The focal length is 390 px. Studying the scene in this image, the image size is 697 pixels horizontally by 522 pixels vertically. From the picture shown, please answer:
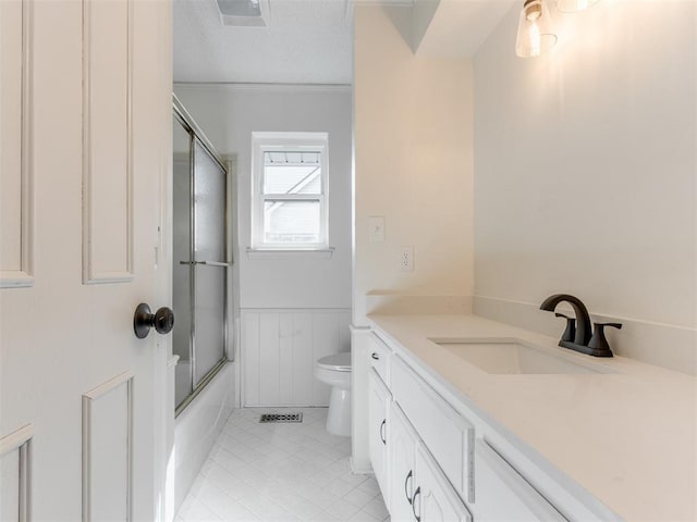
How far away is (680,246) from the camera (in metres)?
0.82

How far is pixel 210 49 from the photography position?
2.36 m

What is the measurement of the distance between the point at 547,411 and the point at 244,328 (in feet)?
8.23

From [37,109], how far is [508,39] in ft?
5.41

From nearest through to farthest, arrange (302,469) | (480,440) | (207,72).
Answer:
(480,440), (302,469), (207,72)

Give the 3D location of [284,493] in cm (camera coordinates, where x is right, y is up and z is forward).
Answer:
(-28, -104, 174)

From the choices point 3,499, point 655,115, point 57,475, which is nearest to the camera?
point 3,499

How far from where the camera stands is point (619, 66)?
0.99 metres

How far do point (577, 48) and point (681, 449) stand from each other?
44.2 inches

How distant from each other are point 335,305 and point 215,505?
58.8 inches

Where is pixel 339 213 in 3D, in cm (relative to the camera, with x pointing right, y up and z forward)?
(-7, 35, 285)

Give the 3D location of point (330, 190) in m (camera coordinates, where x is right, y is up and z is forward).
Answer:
(-0.13, 0.52, 2.86)

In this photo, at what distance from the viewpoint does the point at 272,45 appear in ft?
7.57

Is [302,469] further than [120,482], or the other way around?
[302,469]

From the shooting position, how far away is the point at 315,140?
2947 millimetres

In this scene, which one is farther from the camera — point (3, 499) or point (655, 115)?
point (655, 115)

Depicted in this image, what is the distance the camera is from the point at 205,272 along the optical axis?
240 cm

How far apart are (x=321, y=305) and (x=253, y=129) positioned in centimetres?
138

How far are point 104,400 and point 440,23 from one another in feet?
5.70

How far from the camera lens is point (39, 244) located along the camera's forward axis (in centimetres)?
49

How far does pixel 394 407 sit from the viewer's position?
1.29 metres

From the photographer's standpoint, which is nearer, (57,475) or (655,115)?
(57,475)

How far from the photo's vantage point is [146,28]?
792mm
